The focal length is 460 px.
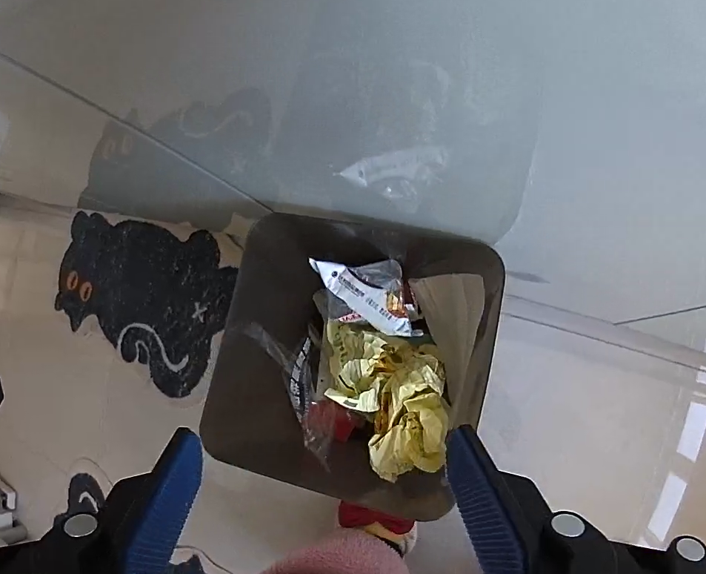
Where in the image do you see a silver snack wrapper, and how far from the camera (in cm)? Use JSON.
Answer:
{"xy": [366, 292], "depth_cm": 37.4}

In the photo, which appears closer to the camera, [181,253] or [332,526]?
[332,526]

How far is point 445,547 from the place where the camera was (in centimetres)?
61.3

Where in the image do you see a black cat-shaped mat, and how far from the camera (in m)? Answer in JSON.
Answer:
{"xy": [144, 296], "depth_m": 0.828}

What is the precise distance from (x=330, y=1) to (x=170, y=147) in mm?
203

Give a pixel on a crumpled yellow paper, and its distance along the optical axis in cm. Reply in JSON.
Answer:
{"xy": [403, 400], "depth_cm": 33.8}

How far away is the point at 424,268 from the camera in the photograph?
377 millimetres

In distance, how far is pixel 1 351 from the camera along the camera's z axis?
96.4 centimetres

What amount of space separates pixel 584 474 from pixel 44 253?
4.029 feet

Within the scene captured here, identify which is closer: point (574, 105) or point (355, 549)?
point (574, 105)

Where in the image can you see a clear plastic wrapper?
[299,370]

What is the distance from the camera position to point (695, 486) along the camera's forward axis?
1.707 feet

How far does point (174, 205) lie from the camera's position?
0.553m

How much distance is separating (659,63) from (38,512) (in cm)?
133.0

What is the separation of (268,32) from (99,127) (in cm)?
18.2

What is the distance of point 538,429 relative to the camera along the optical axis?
0.605 m

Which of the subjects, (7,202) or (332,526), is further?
(7,202)

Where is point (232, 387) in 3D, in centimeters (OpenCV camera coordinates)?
(-9.4, 7.9, 34.4)

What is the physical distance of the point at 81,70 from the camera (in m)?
0.154

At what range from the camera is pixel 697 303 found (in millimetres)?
276

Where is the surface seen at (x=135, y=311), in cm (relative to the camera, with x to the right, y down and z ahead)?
(-43.0, 4.4, 83.0)
